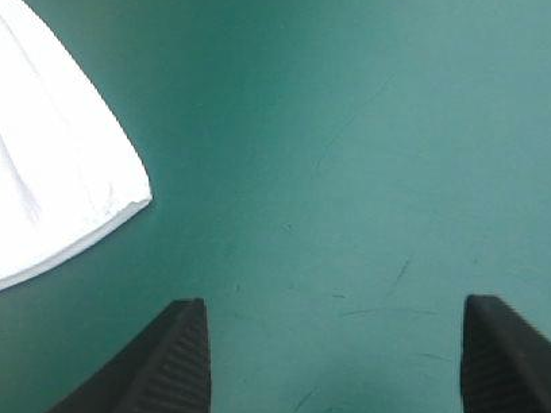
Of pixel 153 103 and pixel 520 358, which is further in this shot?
pixel 153 103

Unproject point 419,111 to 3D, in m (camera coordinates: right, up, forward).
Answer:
(0.084, 0.056, 0.385)

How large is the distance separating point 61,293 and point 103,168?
0.235ft

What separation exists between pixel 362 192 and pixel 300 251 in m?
0.049

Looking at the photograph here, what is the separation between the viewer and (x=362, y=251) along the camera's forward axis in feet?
1.198

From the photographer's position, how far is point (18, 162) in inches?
15.36

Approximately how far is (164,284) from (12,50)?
17.3 centimetres

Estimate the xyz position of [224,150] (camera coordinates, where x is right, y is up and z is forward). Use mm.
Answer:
(-29, 33, 389)

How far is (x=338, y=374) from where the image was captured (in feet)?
1.147

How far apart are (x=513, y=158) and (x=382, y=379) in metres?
0.143

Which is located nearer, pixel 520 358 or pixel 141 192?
pixel 520 358

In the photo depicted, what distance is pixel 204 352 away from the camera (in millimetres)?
121

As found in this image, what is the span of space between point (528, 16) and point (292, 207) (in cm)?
18.7

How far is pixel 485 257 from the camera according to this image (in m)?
0.358

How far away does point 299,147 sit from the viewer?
1.264ft

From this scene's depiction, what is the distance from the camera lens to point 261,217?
0.376 m

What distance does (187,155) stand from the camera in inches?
15.37

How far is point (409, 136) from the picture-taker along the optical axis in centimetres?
38.1

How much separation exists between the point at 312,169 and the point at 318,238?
0.041 meters

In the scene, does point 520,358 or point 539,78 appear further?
point 539,78

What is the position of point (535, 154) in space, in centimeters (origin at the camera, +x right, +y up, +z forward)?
(14.8, 2.9, 37.1)
